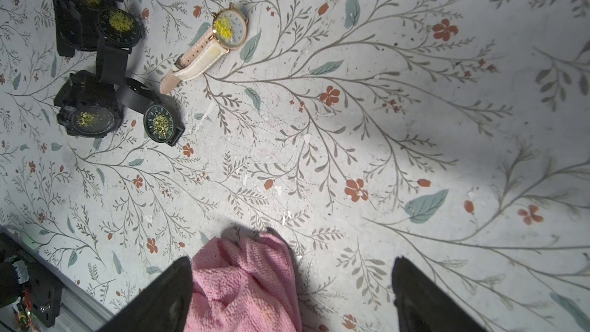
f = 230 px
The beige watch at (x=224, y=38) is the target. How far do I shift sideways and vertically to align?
6.7 centimeters to the left, 7.4 centimeters up.
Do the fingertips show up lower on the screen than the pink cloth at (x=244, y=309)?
No.
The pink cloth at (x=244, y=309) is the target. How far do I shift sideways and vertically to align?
4.1 centimeters to the left, 10.2 centimeters down.
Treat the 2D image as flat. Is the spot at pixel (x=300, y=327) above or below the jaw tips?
Below.
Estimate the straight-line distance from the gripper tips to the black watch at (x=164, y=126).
~21.6 centimeters.
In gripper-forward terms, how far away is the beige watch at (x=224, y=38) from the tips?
~16.1 centimeters.
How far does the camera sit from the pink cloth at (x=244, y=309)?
~17.8 centimeters.
